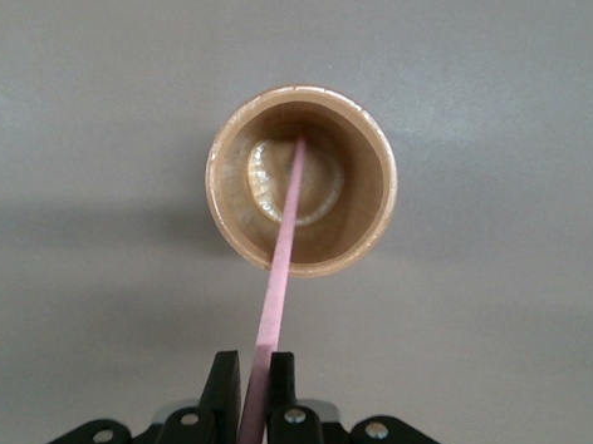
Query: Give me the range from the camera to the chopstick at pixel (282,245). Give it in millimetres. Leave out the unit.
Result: 209
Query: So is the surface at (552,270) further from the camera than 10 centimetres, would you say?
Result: yes
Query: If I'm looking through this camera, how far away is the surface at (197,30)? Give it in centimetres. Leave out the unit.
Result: 31.3
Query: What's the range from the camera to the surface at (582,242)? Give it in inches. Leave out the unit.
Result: 13.1
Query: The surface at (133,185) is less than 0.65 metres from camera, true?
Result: yes
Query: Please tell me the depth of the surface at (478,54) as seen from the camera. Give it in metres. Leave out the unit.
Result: 0.317
